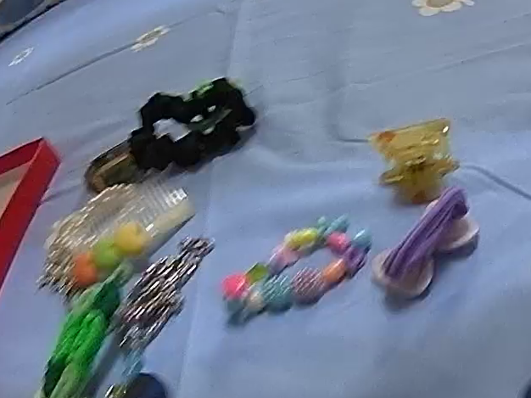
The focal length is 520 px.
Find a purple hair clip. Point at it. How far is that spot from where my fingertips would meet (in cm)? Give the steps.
Where the fingertips would meet: pixel (346, 384), depth ≈ 12.9 cm
Purple hair clip: pixel (446, 229), depth ≈ 22.0 cm
Ahead = object depth − fingertip depth = 22.0 − 12.9 = 9.1 cm
Right of the fingertips ≈ 4.3 cm
Down from the fingertips ≈ -4.1 cm
Distance = √(ahead² + right² + down²) = √(9.1² + 4.3² + (-4.1)²) = 10.9 cm
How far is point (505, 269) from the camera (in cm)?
20.5
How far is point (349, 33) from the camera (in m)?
0.397
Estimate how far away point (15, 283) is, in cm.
31.3
